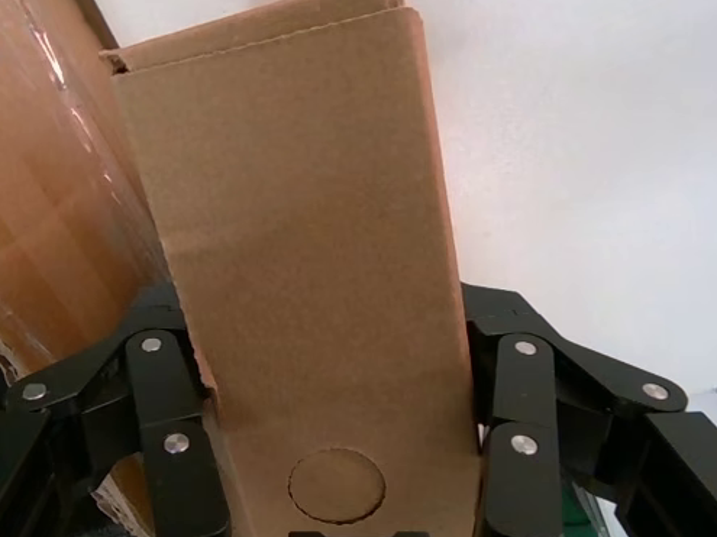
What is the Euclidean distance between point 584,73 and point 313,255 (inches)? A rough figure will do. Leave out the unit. 11
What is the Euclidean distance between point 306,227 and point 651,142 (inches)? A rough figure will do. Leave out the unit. 12
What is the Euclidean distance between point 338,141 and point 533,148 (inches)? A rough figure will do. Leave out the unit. 11
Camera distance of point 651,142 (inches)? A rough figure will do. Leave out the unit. 15
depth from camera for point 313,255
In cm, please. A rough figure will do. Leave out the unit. 12
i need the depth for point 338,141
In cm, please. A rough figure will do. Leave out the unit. 11
